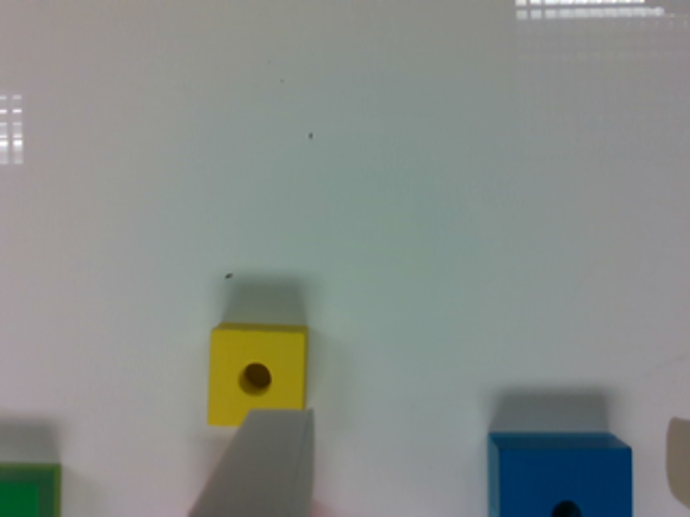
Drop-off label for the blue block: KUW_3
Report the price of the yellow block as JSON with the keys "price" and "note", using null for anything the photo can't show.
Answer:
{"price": null, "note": "The price can't be told from the photo."}
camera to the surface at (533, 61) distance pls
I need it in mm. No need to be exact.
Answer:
366mm
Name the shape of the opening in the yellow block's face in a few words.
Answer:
A round hole
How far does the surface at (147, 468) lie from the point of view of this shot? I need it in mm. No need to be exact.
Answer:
367mm
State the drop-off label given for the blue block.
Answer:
The drop-off label for the blue block is KUW_3.
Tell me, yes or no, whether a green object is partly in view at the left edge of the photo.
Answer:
Yes, a green object is partly in view at the left edge.
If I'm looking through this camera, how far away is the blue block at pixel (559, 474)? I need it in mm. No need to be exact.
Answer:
331mm
